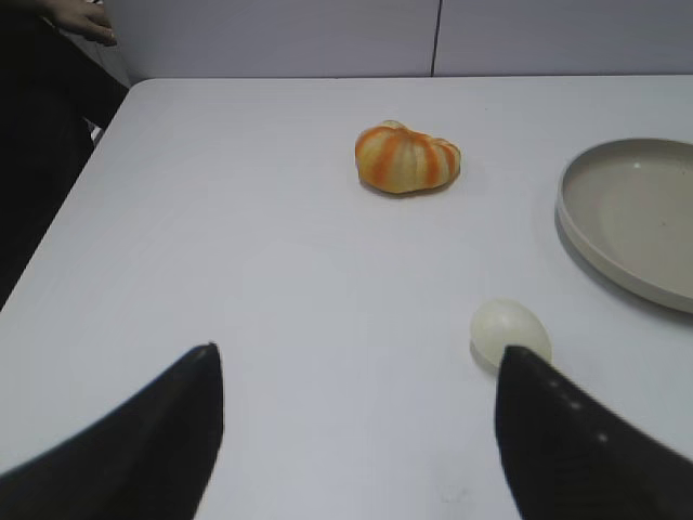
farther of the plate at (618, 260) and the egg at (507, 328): The plate.
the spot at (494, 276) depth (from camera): 44.1 centimeters.
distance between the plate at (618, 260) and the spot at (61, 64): 70.4 centimeters.
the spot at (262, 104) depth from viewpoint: 66.7 centimeters.
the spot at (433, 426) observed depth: 35.6 centimeters.
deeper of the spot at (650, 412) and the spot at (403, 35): The spot at (403, 35).
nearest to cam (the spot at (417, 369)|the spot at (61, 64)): The spot at (417, 369).
